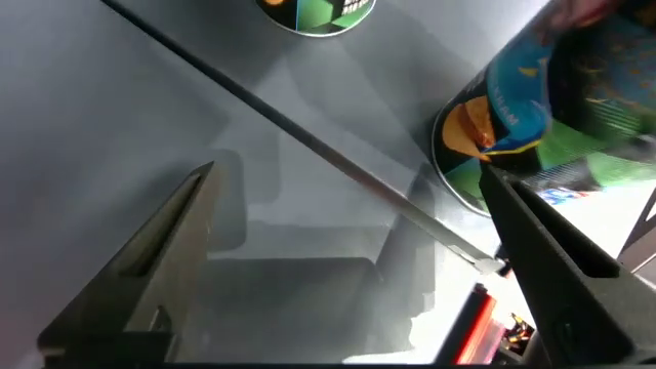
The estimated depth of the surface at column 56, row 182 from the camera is 5.5 in.
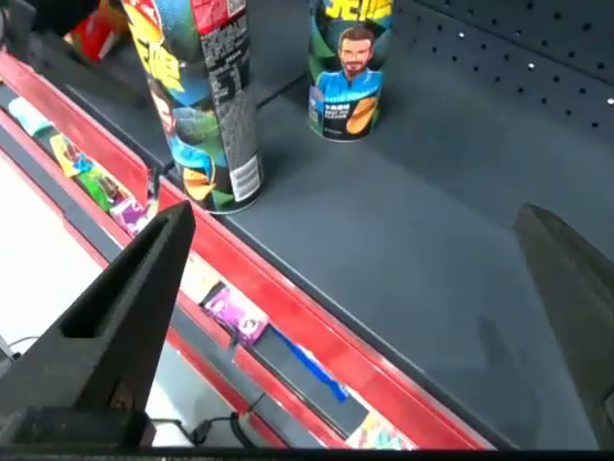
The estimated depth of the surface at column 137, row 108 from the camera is 16.2 in.
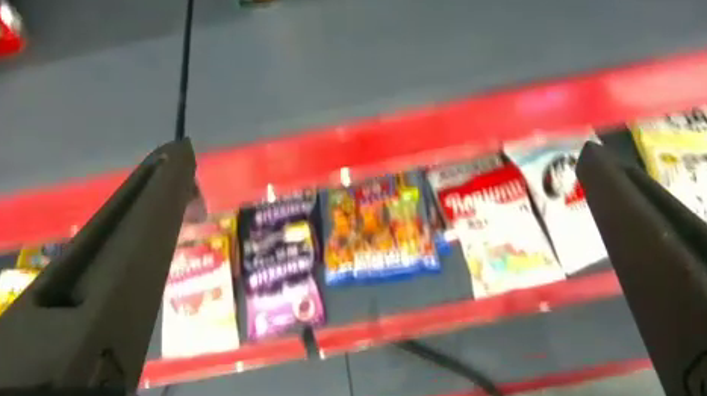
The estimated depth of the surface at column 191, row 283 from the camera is 28.6 in.
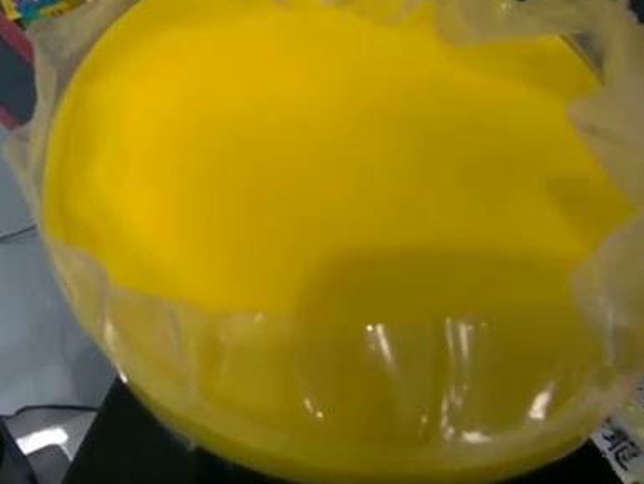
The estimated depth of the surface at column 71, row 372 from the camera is 46.0 in.
